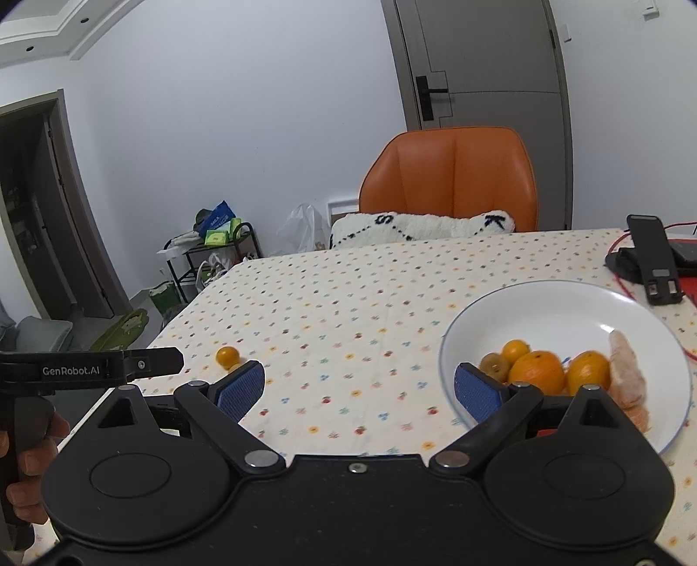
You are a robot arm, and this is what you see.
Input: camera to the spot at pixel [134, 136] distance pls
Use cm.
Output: 170.6 centimetres
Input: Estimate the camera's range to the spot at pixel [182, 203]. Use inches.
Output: 75.4 inches
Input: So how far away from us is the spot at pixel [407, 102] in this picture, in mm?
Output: 1410 millimetres
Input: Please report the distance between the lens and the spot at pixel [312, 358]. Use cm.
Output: 30.9 centimetres
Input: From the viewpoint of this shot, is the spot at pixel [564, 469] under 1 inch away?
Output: No
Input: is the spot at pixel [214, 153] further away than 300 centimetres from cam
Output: No
